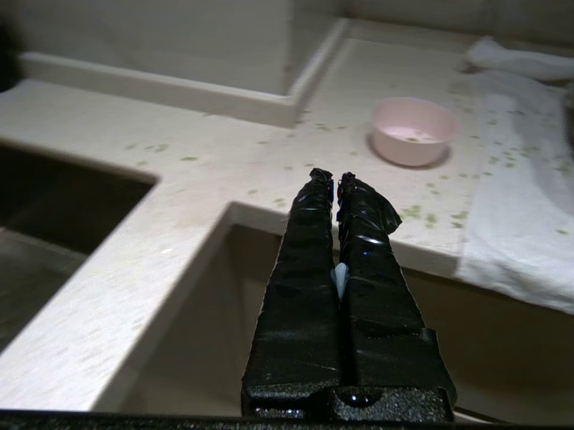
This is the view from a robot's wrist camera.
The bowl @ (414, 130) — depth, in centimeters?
58.3 cm.
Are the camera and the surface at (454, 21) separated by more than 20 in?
Yes.
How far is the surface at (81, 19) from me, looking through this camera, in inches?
23.3 in.
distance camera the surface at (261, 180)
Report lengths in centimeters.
50.0 cm.
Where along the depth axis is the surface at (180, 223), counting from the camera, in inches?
17.3 in.
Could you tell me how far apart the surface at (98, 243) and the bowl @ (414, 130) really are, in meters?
0.522 m.
